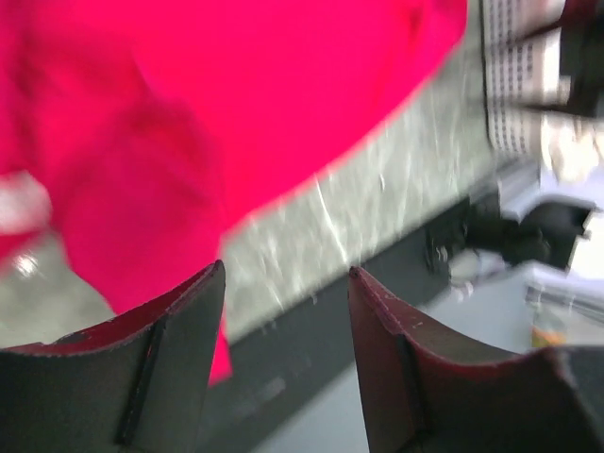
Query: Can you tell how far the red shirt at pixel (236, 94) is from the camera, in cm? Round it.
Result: 28 centimetres.
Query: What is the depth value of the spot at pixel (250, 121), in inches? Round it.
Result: 11 inches.
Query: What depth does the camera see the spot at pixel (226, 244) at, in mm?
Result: 300 millimetres.
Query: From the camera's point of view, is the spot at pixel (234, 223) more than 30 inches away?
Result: No.
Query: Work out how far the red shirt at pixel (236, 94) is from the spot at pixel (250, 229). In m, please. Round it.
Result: 0.11 metres.
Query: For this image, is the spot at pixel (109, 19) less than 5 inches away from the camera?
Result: No.
